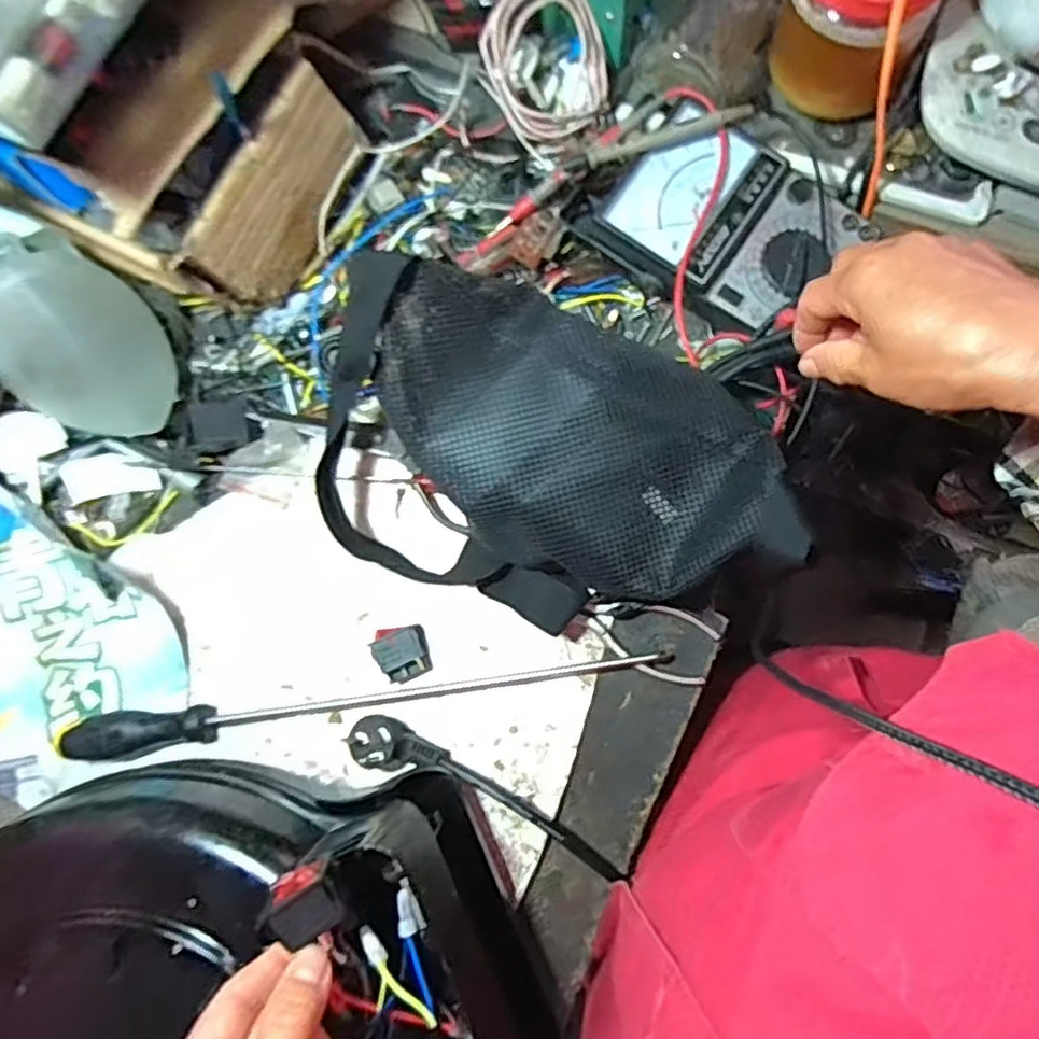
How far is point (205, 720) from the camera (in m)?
0.45
